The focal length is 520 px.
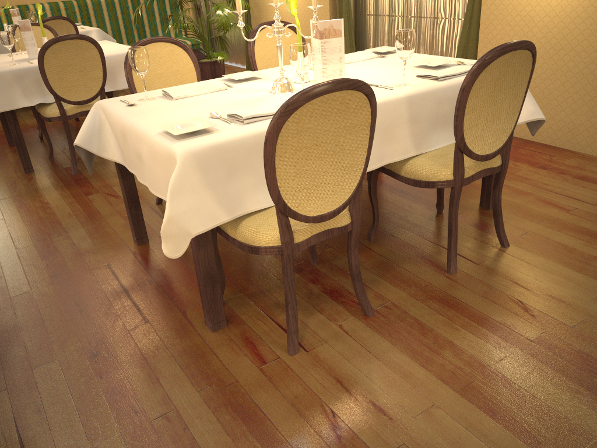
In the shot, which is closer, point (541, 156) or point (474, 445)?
point (474, 445)

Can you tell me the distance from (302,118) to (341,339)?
0.86m

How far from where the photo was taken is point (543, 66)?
350cm

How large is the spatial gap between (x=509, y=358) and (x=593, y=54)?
2362 millimetres

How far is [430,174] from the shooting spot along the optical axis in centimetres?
216

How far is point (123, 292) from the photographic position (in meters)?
2.32

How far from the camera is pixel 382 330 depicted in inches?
77.1

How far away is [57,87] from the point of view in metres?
3.54

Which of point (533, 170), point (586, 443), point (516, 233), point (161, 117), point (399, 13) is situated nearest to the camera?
point (586, 443)

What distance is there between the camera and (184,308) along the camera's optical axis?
85.9 inches

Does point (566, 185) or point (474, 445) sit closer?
point (474, 445)

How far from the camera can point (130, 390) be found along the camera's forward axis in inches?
69.6

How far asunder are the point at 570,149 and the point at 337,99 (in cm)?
264

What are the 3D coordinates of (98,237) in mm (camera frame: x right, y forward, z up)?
(-1097, 2833, -75)

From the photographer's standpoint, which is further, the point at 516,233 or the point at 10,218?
the point at 10,218

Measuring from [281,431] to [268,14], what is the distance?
18.2 feet

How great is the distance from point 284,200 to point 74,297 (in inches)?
48.9

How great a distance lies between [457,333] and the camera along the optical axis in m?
1.92

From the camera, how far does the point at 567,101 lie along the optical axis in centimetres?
344

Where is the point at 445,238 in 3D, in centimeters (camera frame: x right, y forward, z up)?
(72, 255, -7)

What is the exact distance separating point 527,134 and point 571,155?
0.41 m

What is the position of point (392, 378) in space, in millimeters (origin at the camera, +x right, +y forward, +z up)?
(314, 1734, -517)

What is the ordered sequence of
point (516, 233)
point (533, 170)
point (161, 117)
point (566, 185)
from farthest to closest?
point (533, 170) > point (566, 185) > point (516, 233) > point (161, 117)
